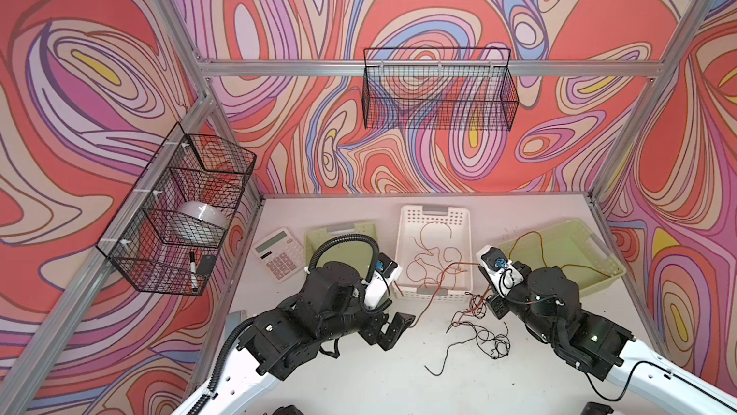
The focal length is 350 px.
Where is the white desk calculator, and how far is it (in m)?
(280, 251), 1.051 m
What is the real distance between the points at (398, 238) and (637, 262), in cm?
72.5
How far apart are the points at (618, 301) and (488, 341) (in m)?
0.399
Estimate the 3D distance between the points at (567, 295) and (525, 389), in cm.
42.9
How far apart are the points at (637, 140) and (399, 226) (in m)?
0.765
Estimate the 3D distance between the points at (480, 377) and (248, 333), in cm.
58.2
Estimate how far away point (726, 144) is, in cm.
76.1
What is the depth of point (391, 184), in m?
1.256
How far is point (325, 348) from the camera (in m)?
0.557
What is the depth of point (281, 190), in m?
1.259
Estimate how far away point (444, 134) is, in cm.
111.8
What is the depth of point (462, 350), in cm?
88.5
